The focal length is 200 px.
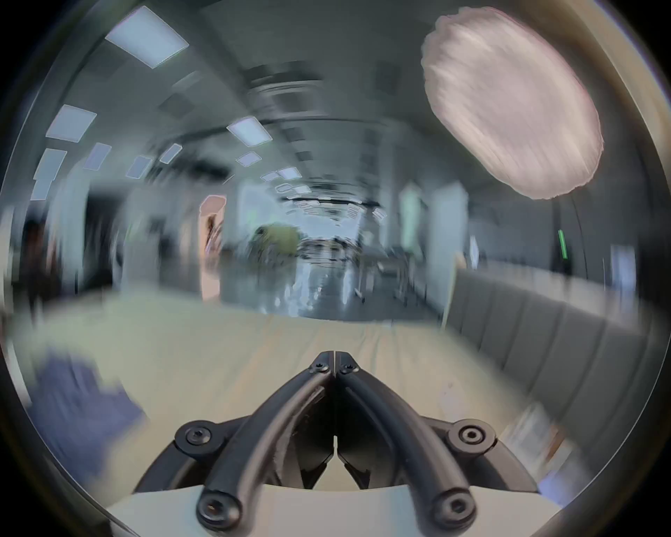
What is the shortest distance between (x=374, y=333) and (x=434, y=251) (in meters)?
2.78

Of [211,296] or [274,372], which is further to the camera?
[211,296]

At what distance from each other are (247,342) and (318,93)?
12.576ft

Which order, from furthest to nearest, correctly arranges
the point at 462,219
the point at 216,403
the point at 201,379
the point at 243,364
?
the point at 462,219 > the point at 243,364 > the point at 201,379 > the point at 216,403

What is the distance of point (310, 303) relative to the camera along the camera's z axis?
2563 millimetres

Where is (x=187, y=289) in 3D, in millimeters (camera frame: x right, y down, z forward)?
(-1786, 251, 1957)

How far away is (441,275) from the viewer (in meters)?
2.77

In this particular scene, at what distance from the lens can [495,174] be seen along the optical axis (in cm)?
76.7

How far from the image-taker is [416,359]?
0.71 metres

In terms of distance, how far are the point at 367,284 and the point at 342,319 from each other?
5.366ft

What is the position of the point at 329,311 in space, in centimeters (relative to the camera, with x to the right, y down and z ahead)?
(-7.9, 53.0, 243.9)

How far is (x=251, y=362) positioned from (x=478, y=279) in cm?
93.4

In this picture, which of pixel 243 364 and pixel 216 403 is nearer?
pixel 216 403

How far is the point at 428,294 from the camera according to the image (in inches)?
122.04

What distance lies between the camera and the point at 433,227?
10.889ft

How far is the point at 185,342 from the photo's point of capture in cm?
47.6

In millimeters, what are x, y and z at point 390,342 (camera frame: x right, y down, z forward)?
(248, 335, 838)

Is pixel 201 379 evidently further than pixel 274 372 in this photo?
No

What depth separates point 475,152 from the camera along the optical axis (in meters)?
0.79

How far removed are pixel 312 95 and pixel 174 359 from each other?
3.97 metres

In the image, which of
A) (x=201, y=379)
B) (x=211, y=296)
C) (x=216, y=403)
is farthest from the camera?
(x=211, y=296)

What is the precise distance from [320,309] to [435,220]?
258.1cm

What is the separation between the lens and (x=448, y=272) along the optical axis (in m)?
2.54
